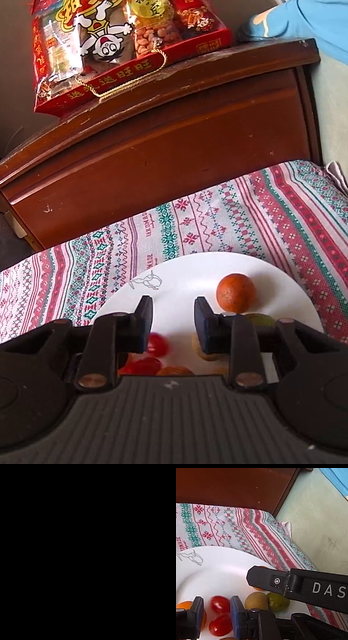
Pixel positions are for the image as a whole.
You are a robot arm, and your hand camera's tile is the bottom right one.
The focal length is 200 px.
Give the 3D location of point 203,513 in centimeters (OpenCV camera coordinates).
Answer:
(-9.8, -7.0, 32.6)

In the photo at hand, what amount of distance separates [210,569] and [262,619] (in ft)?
0.535

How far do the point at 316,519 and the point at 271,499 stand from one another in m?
0.103

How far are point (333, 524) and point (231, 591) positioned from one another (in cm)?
23.1

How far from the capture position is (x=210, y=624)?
0.598 ft

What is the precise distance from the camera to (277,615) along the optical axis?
0.790ft

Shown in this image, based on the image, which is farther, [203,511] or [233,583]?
[203,511]

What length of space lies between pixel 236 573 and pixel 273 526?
18.0 centimetres

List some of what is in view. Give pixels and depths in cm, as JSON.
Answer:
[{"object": "white plate", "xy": [191, 576], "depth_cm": 22.1}]

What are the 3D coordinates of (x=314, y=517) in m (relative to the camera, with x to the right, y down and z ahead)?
(0.107, -0.071, 0.392)

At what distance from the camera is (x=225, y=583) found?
24.3cm

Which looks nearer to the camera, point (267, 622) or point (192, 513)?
point (267, 622)

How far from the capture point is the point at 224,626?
179 mm

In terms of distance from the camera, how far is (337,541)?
0.352 metres

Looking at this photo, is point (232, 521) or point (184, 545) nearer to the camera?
point (184, 545)

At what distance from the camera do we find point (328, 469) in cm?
36.0

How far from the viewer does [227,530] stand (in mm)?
330

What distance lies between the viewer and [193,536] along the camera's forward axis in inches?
11.16
